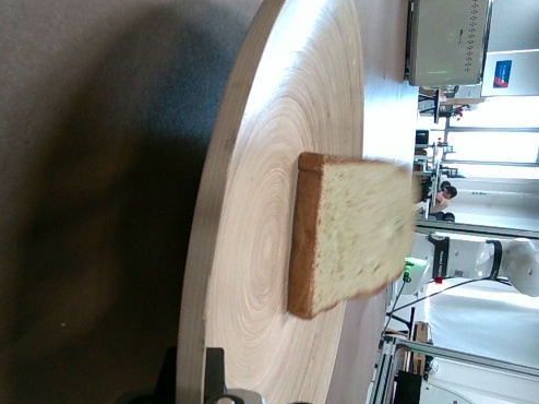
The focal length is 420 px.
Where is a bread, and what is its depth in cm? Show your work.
Location: (350, 232)
Endpoints: (347, 300), (359, 159)
Size in the image = sqrt((359 - 347)^2 + (300 - 159)^2) = 142 px
Physical size: about 9.9 cm
Distance from the camera = focal length * physical size / size in the image = 420 * 9.9 / 142 = 29.3 cm
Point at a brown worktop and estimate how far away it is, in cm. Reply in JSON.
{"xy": [1, 109], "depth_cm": 11.4}
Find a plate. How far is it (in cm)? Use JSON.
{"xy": [253, 229], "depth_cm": 20.9}
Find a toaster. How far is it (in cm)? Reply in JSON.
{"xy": [447, 30], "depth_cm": 102.4}
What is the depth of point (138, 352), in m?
0.179
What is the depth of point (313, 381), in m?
0.309
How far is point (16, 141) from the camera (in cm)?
11.9
